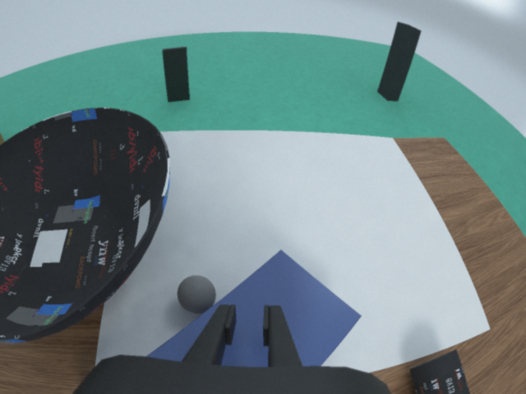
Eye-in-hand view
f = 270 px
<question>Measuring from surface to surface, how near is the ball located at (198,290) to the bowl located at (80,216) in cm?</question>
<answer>Roughly 3.8 centimeters.</answer>
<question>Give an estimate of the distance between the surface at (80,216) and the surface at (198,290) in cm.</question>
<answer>Roughly 16.8 centimeters.</answer>
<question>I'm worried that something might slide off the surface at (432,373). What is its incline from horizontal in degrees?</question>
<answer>Roughly 47°.</answer>
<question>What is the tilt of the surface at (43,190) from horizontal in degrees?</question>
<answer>Roughly 38°.</answer>
